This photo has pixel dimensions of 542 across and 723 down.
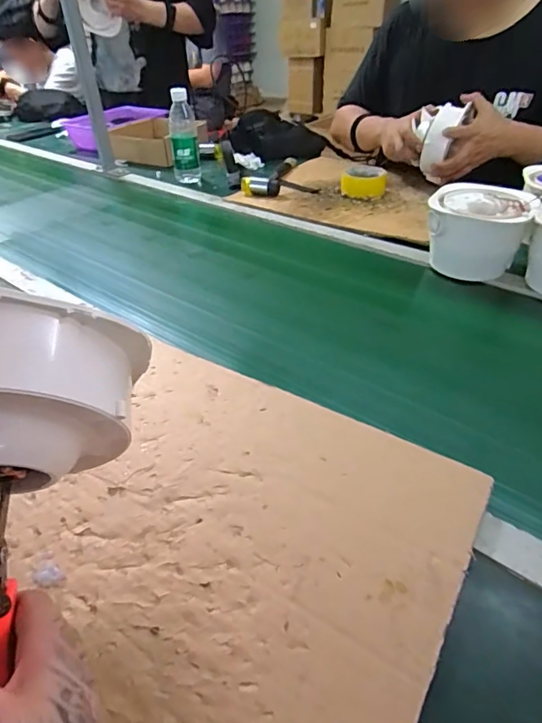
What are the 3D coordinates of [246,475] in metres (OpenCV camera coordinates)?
(-0.021, 0.098, 0.393)

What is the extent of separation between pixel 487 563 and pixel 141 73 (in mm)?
1733

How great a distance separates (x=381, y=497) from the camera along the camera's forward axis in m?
0.369

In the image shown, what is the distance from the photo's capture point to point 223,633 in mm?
294

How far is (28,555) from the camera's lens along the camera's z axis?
13.28 inches

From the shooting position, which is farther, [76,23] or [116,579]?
[76,23]

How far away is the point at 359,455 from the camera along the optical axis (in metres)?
0.402

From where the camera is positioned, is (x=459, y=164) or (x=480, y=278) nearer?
(x=480, y=278)

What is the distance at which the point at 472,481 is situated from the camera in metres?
0.378

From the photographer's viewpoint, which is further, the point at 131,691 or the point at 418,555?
the point at 418,555

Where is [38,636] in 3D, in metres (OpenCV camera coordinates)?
(-0.109, 0.128, 0.210)

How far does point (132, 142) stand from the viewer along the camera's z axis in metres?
1.206

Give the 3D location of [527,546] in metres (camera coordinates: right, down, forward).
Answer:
(0.192, 0.139, 0.346)

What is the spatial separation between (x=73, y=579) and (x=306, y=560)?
167 mm

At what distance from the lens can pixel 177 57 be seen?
5.077 ft

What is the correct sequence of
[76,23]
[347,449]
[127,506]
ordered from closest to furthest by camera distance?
[127,506] → [347,449] → [76,23]

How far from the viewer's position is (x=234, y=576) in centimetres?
32.3

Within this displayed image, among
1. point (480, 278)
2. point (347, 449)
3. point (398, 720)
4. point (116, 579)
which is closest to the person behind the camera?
point (398, 720)

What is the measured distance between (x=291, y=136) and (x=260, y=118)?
93 mm

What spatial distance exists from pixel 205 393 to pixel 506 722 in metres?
0.341

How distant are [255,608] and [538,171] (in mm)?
808

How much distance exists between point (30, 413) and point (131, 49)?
1630 mm

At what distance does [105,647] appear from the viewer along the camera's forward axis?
287mm
